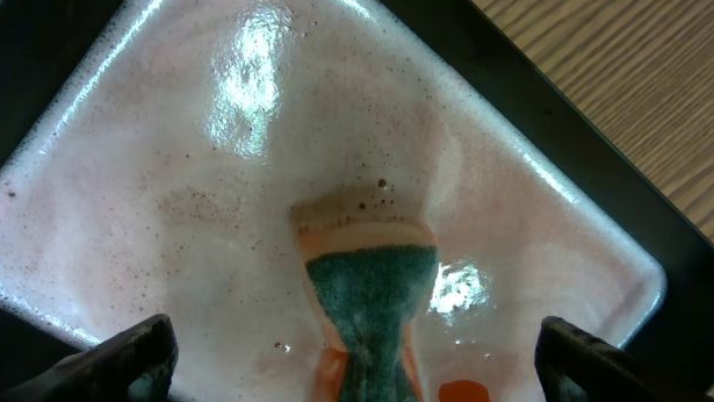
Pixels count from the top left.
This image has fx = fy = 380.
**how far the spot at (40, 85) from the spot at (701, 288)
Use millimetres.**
270 mm

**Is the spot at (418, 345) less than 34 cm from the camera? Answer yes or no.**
yes

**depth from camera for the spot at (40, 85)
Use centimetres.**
11.9 cm

